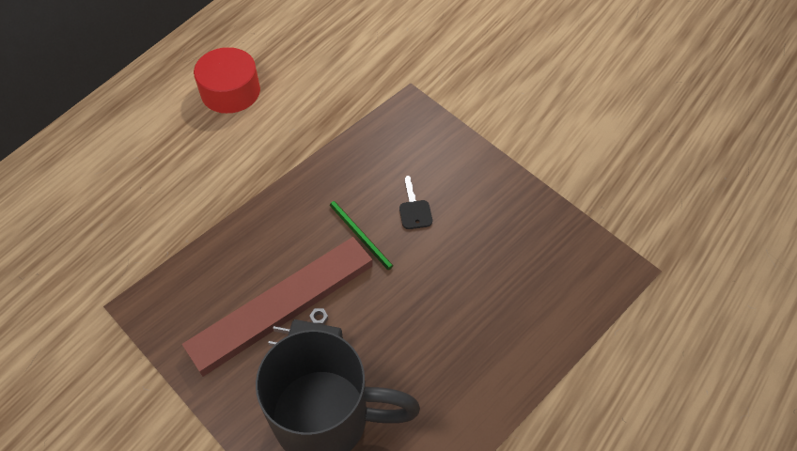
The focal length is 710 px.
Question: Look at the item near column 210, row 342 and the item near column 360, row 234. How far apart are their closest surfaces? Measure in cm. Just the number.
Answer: 0.6

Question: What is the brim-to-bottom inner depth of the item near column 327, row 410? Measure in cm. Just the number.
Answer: 7.5

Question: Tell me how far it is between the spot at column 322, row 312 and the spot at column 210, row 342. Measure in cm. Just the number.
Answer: 9.0

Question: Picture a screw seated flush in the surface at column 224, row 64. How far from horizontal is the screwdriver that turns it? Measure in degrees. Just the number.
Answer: 90

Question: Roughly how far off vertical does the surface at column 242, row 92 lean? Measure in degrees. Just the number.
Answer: 1

